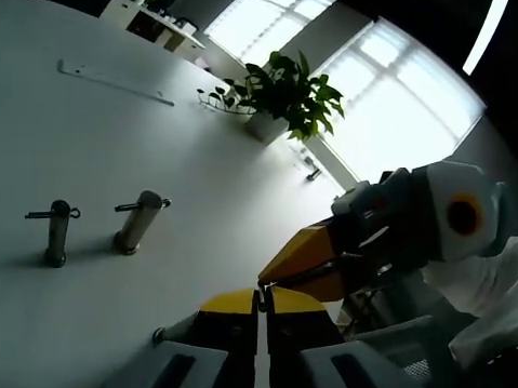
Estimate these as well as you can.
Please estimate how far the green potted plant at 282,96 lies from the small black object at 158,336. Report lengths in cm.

Roughly 76.5 cm

